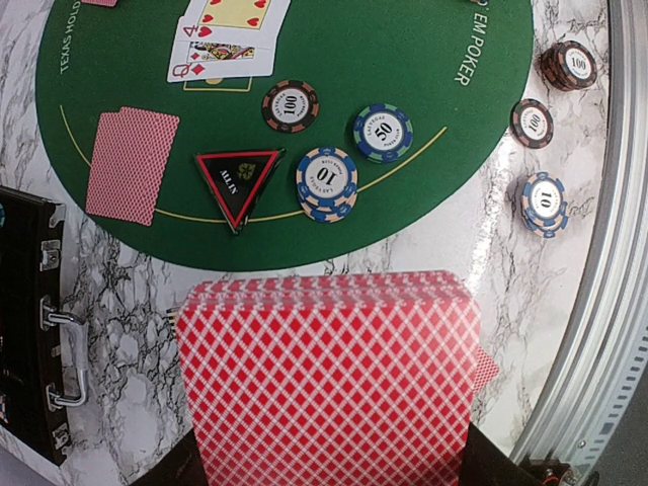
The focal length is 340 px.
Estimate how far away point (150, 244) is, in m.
0.244
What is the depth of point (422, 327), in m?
0.063
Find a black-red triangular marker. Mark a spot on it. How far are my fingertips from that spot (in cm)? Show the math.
Where the fingertips would meet: at (333, 427), depth ≈ 9.3 cm
Black-red triangular marker: at (237, 176), depth ≈ 22.5 cm
Forward = object depth − fingertip depth = 22.5 − 9.3 = 13.2 cm
Right of the fingertips ≈ -6.4 cm
Down from the fingertips ≈ -10.3 cm
Total distance = √(forward² + right² + down²) = √(13.2² + (-6.4)² + (-10.3)²) = 17.9 cm
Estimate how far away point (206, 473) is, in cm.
6.7
